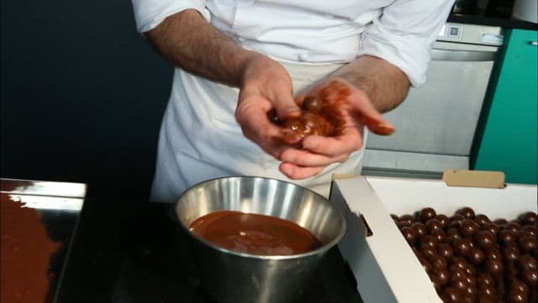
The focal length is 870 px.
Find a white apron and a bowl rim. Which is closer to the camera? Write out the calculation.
White apron: at (223, 139), depth ≈ 141.5 cm
Bowl rim: at (256, 256), depth ≈ 101.2 cm
Depths: 101.2 < 141.5
Closer to the camera: bowl rim
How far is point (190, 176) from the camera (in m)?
1.449
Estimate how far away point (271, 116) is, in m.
1.100
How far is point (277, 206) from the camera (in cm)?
119.0
